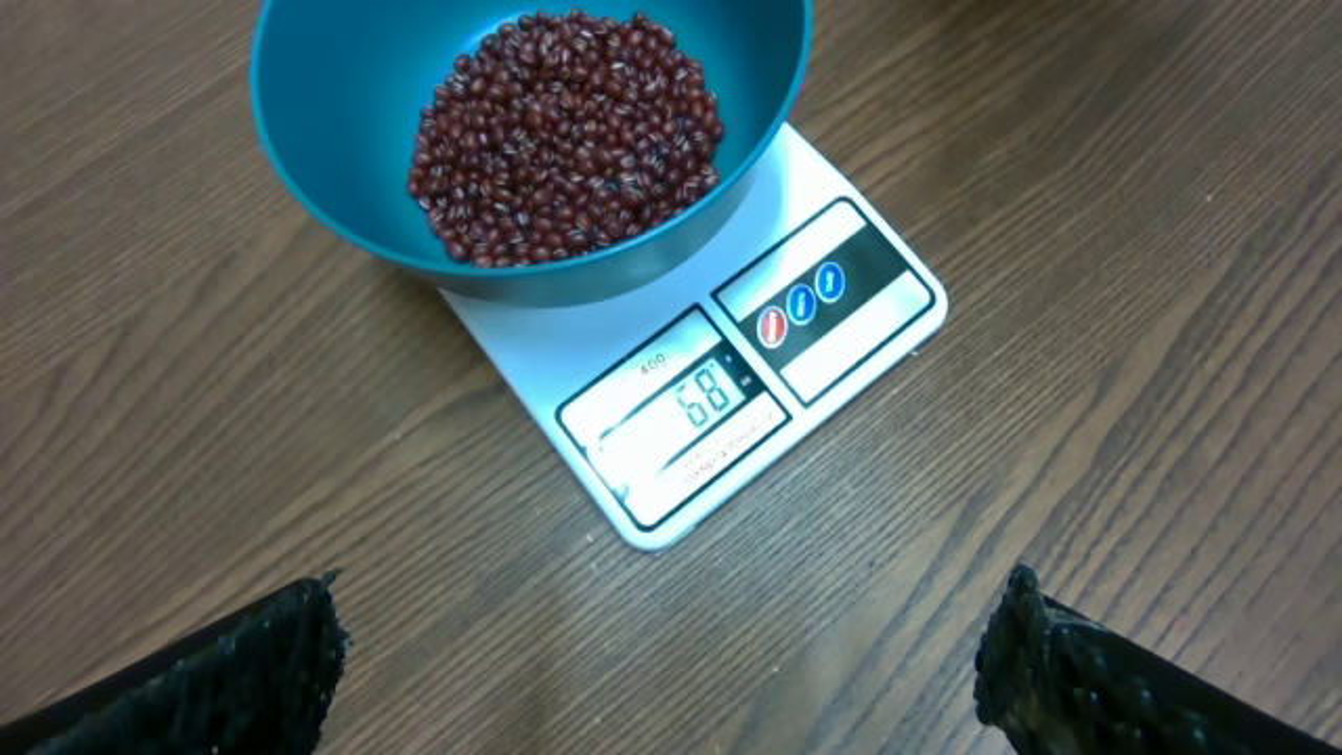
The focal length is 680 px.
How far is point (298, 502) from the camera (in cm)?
26.3
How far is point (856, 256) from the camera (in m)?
0.261
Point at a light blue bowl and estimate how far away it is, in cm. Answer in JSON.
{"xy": [351, 55], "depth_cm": 23.5}
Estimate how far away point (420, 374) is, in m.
0.277
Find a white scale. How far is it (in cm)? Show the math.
Pixel: (678, 378)
Edges: (543, 431), (858, 195)
Apparent size = sqrt((858 - 543)**2 + (431 - 195)**2) = 394 px
Real size ~ 15.1 cm
Depth = focal length * real size / apparent size = 680 * 15.1 / 394 = 26.1 cm
